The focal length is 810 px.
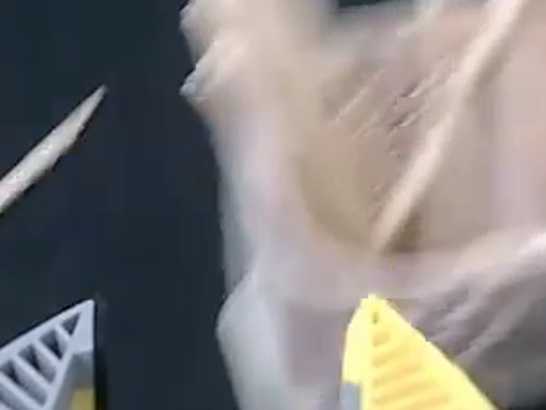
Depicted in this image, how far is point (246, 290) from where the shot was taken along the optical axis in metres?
0.322

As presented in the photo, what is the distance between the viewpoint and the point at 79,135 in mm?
344

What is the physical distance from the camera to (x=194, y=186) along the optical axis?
13.26 inches

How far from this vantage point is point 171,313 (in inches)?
12.41

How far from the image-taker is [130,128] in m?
0.346

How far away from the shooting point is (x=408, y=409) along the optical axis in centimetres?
10.6

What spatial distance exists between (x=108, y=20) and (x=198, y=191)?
0.317ft

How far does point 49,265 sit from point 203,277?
0.062 meters

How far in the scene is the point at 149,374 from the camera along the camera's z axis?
0.306 metres

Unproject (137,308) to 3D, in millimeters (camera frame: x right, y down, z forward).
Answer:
(-52, 40, 315)

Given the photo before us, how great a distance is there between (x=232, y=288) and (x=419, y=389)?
0.213m

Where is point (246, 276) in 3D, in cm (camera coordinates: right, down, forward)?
(-1.0, 2.8, 32.4)

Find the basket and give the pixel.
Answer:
(455, 166)

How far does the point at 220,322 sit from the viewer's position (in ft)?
1.035

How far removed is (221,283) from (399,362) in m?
0.208
